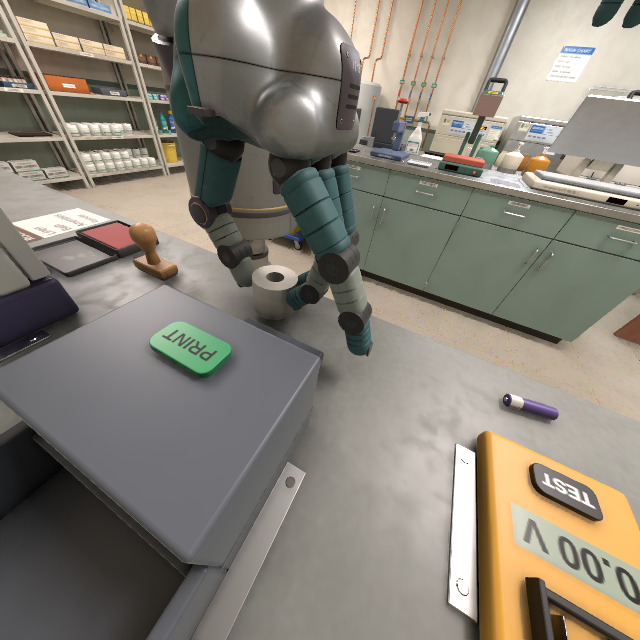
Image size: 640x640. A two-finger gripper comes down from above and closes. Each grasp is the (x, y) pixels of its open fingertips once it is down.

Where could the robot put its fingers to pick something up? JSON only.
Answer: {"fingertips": [[522, 395], [532, 423]]}

